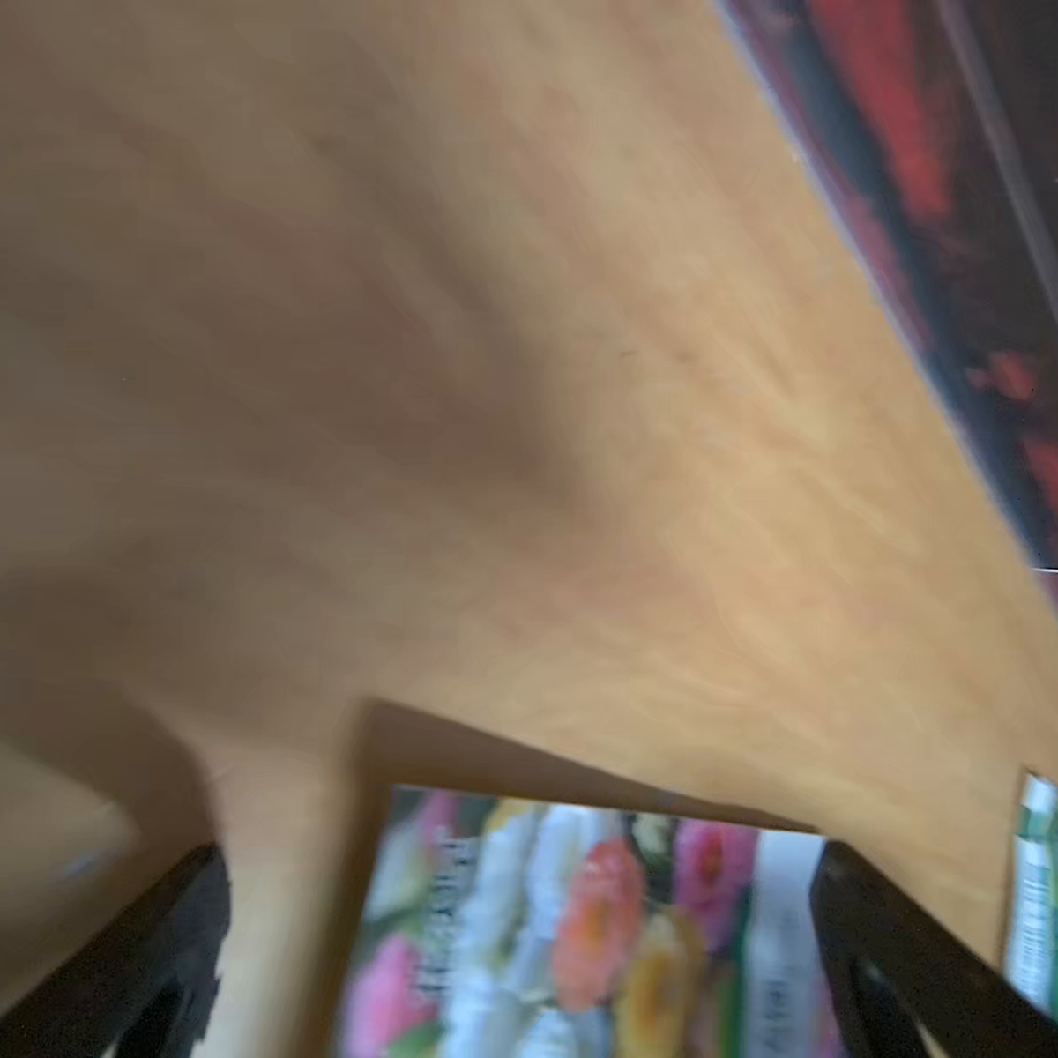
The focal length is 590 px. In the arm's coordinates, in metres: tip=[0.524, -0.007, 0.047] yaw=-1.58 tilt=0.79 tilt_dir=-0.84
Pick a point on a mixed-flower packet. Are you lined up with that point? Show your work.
Mixed-flower packet: pixel (567, 931)
Spot straight below the gripper: (410, 801)
Error right in the image ≈ 0.041 m
Error up in the image ≈ -0.038 m
Image right, in the arm's axes = (cos(yaw), sin(yaw)) = (cos(-1.58), sin(-1.58)) = (-0.009, -1.000)
Image up, in the arm's axes = (-sin(yaw), cos(yaw)) = (1.000, -0.009)
Move = error right × image right + error up × image up = 0.041 × (-0.009, -1.000) + (-0.038) × (1.000, -0.009) = (-0.038, -0.041) m
Target = tip + move = (0.524, -0.007) + (-0.038, -0.041) = (0.486, -0.048) m
Distance to move = √((-0.038)² + (-0.041)²) = 0.056 m
Lined up (within 0.02 m)? 0.056 ≥ 0.02, so no
